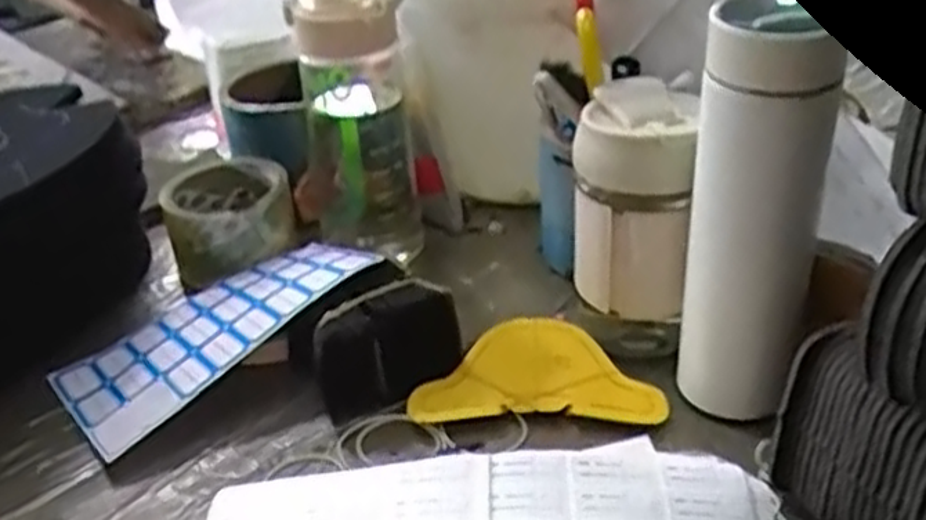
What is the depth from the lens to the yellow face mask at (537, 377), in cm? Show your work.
Edge pixels: (407, 399), (668, 401)
Real span parallel to the image plane: about 15.8 cm
Apparent span = sqrt((668 - 407)^2 + (401 - 399)^2) = 261 px
Focal length: about 940 px
Depth = focal length * real span / apparent span = 940 * 15.8 / 261 = 56.9 cm
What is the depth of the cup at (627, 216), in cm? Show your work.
Edge pixels: (641, 75), (616, 357)
Real span parallel to the image plane: about 17.1 cm
Apparent span = sqrt((641 - 616)^2 + (357 - 75)^2) = 283 px
Depth = focal length * real span / apparent span = 940 * 17.1 / 283 = 56.8 cm
